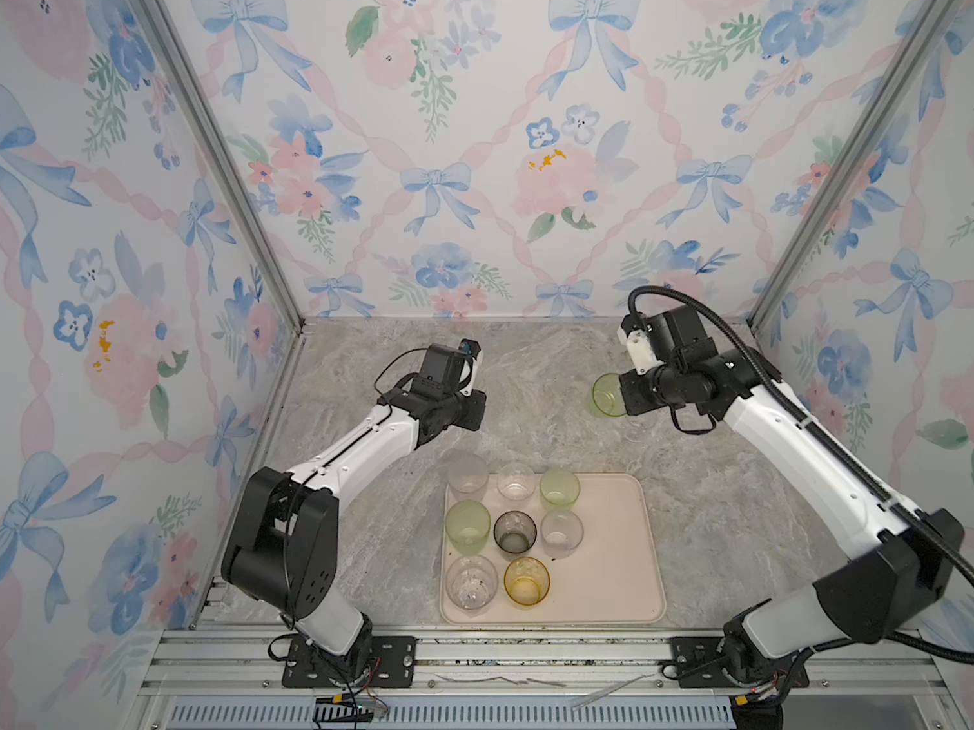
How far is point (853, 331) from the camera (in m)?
0.954
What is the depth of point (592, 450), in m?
1.010
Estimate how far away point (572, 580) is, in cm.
83.6
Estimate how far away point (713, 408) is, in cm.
55.7
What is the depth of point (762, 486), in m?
0.960
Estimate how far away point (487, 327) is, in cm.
124.0
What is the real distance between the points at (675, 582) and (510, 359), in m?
0.589
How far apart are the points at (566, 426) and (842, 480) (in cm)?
61.8
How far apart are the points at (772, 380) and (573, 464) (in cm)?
51.4
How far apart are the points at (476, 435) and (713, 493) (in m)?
0.488
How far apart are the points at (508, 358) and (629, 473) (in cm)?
39.5
